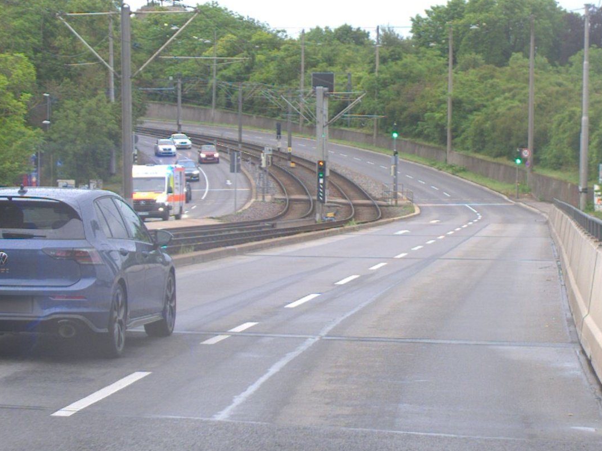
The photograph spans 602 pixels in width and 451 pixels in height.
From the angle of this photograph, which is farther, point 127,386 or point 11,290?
point 11,290

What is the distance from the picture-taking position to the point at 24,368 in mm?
15204

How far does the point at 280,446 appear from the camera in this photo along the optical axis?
37.2 ft

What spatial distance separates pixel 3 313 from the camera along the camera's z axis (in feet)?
49.2

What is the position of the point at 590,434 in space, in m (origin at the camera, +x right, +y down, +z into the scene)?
(1.81, 1.30, 12.18)

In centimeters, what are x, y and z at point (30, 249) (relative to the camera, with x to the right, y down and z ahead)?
(-213, 19, 1520)

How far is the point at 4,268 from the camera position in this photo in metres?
15.2

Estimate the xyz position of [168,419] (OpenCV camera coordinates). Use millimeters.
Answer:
(-833, 1220, 12231)

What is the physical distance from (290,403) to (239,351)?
12.4ft

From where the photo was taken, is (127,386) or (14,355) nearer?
(127,386)

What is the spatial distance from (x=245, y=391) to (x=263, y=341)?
167 inches

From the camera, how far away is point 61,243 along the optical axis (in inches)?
602

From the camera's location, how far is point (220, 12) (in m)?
51.5

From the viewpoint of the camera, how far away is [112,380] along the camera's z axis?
47.5ft

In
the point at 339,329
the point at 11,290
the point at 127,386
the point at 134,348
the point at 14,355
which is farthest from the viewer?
the point at 339,329

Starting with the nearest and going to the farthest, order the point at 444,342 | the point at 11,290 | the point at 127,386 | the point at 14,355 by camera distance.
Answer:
the point at 127,386 → the point at 11,290 → the point at 14,355 → the point at 444,342

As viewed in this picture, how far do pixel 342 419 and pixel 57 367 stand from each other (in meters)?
3.49

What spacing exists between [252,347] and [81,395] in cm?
409

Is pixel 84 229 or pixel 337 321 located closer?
pixel 84 229

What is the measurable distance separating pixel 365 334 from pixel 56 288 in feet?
16.2

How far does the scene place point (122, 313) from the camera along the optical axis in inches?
631

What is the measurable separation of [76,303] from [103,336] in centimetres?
38

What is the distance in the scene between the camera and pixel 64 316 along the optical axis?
598 inches
